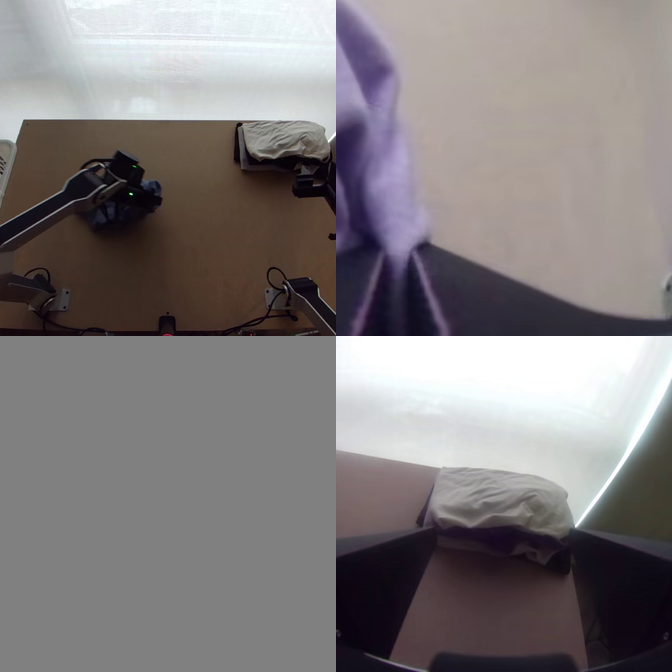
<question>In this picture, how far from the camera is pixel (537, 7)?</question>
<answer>~35.5 centimeters</answer>
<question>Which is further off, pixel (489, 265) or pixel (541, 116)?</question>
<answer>Pixel (541, 116)</answer>
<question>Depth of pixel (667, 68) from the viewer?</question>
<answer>~51.1 centimeters</answer>
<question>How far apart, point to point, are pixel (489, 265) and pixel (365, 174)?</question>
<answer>~20.9 centimeters</answer>
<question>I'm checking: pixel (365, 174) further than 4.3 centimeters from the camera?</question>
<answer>Yes</answer>
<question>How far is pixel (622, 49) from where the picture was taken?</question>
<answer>~44.0 centimeters</answer>
